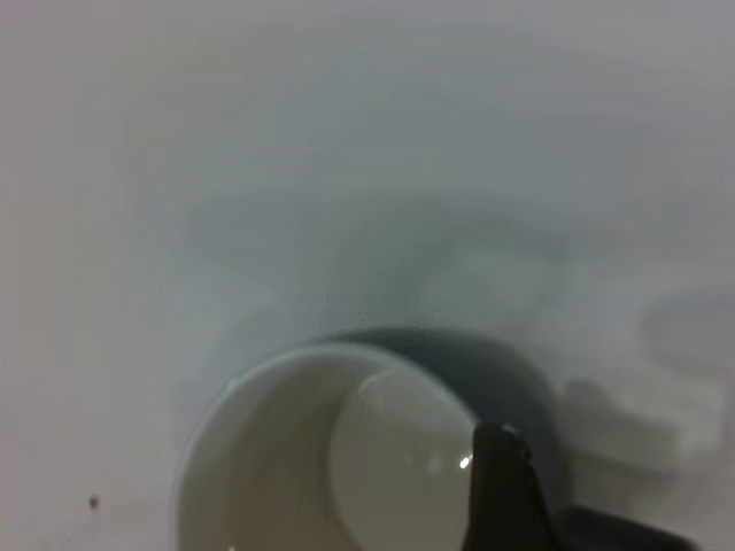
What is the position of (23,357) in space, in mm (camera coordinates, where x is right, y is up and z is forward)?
(-139, -31, 289)

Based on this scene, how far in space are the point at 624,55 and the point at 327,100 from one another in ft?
0.335

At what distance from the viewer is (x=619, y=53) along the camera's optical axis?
227 millimetres

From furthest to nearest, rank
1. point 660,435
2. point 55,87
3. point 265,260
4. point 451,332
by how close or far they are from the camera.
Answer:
1. point 55,87
2. point 265,260
3. point 451,332
4. point 660,435

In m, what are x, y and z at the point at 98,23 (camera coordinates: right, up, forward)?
(-0.111, 0.109, 0.299)

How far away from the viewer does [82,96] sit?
297mm

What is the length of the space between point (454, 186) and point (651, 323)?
0.077m

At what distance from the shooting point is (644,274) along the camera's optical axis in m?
0.216

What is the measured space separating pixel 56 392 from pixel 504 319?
180mm

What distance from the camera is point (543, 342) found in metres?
0.223

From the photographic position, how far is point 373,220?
247 mm

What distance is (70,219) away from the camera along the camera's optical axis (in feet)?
0.951

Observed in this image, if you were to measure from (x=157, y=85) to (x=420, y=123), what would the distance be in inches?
4.44

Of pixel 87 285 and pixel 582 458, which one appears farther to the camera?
pixel 87 285

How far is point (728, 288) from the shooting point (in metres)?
0.208

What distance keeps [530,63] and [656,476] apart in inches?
5.41

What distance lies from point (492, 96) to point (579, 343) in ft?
0.289

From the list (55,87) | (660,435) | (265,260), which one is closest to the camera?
(660,435)

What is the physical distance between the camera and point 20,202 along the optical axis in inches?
11.79

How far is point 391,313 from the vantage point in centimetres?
24.0

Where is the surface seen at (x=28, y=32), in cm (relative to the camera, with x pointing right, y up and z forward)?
(-14.7, 11.0, 31.1)

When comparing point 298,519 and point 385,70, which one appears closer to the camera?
point 298,519

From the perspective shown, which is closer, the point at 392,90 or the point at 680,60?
the point at 680,60
